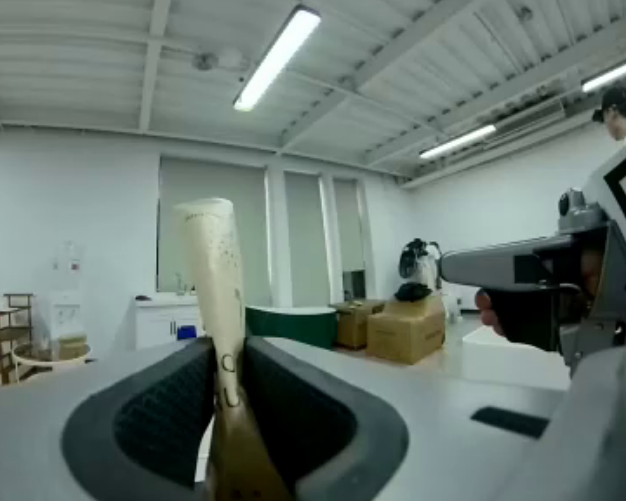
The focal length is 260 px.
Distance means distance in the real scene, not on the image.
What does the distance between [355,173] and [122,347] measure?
4601 mm

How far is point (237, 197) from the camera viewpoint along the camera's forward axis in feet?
11.483

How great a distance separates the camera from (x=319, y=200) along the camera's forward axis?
4358 millimetres

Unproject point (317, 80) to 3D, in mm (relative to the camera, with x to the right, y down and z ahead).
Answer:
(121, -1564, 2197)

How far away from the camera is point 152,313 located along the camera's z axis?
2.190 meters

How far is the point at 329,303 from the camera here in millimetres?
4294

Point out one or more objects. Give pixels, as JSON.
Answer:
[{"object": "tube", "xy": [214, 270]}]

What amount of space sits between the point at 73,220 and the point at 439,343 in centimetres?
462.8

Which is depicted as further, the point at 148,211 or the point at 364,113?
the point at 364,113

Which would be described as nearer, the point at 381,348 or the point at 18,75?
the point at 18,75

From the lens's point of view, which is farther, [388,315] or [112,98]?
[388,315]

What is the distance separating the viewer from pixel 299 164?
414.8 centimetres

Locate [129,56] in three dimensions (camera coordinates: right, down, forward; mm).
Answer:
(-1502, -1708, 1512)

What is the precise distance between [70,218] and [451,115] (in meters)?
5.109

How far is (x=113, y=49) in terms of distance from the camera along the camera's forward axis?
1370 mm

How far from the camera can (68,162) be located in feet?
6.684

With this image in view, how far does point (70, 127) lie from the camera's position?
2025 mm

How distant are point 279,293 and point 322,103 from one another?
99.86 inches
